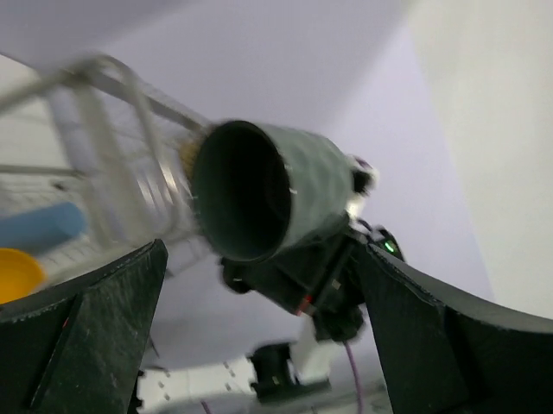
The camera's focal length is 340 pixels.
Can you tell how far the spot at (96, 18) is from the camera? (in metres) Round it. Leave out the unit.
0.75

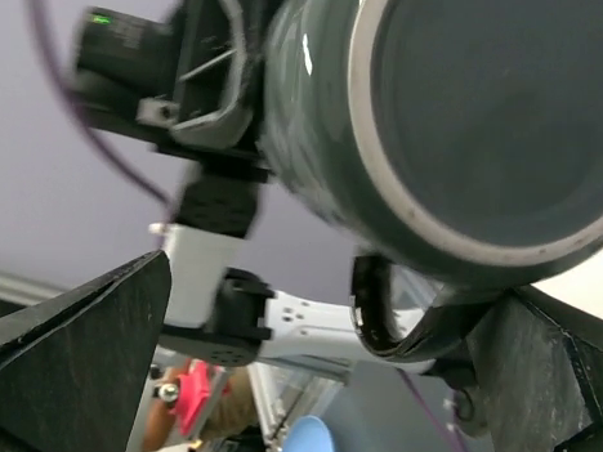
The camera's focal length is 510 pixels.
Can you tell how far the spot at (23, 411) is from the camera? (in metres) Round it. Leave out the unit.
0.08

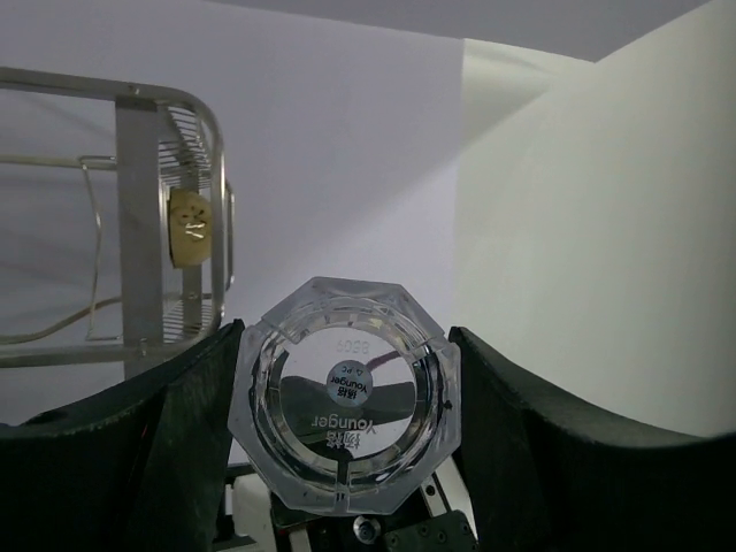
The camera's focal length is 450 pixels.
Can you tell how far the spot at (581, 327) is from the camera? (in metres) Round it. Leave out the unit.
1.16

